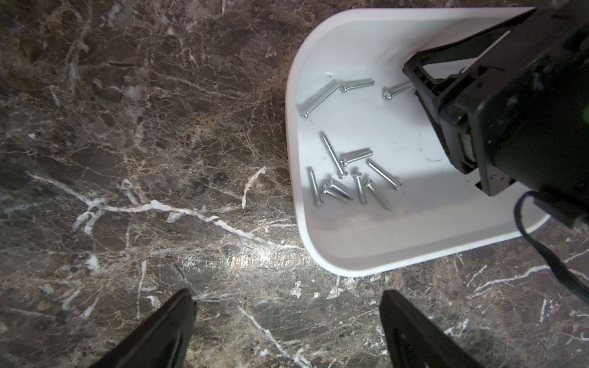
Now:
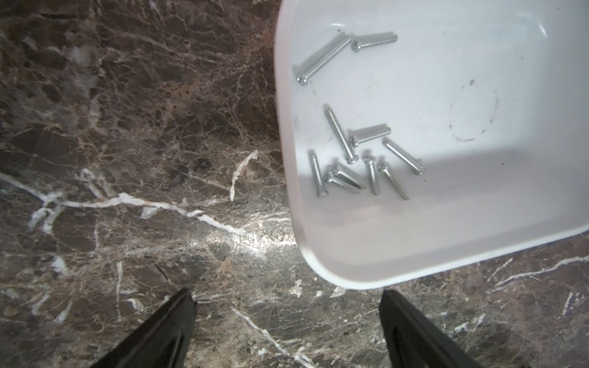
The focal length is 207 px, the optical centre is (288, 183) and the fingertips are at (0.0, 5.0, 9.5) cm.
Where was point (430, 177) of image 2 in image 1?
[406, 192]
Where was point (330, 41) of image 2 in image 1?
[325, 85]
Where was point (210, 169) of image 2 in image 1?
[227, 181]
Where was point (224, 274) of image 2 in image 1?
[233, 274]
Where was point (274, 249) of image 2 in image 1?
[277, 252]
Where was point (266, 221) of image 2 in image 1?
[271, 227]
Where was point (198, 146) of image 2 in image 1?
[218, 162]
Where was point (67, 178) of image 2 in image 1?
[110, 186]
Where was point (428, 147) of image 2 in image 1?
[404, 166]
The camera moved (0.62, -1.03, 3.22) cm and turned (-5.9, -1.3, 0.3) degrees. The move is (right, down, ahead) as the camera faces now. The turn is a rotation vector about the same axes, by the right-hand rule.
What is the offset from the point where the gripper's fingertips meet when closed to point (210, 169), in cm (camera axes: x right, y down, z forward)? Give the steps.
Match in image 1: (227, 181)
Lens distortion: small
With the camera's turn undone = (227, 181) rotated by (5.9, 1.3, -0.3) degrees = (232, 160)
Disparity in x = 232 − 210 = 22 px
Pixels from centre = 232 − 288 = -56 px
Depth = (focal length × move right − pixels from centre × move ahead) / disparity = (207 × 0.62 − (-56) × 3.22) / 22 = (128.34 − (-180.32)) / 22 = 308.66 / 22 = 14.0 cm
Right of the camera = (x − centre x) × depth / focal length = (210 − 288) × 14.0 / 207 = -5.3 cm
Down from the camera = (y − centre y) × depth / focal length = (169 − 183) × 14.0 / 207 = -0.9 cm
Offset = (right, down, depth) − fingertips = (-5.3, -0.9, 14.0) − (0.0, 5.0, 9.5) = (-5.3, -5.9, 4.5) cm
If I closed now, would that point be between the fingertips? no
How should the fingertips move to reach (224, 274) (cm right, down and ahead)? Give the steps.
Match in image 1: (233, 274)
Lens distortion: small
With the camera's turn undone = (233, 274) rotated by (5.9, 1.3, -0.3) degrees = (240, 249)
Disparity in y = 249 − 274 = -25 px
Pixels from centre = 249 − 183 = 66 px
Depth = (focal length × move down − pixels from centre × move ahead) / disparity = (207 × (-1.03) − 66 × 3.22) / (-25) = (-213.21 − 212.52) / (-25) = -425.73 / (-25) = 17.0 cm
Right of the camera ≈ -5.2 cm
Down from the camera ≈ 7.0 cm
Offset = (right, down, depth) − fingertips = (-5.2, 7.0, 17.0) − (0.0, 5.0, 9.5) = (-5.2, 2.0, 7.5) cm
If I closed now, would that point be between the fingertips? no
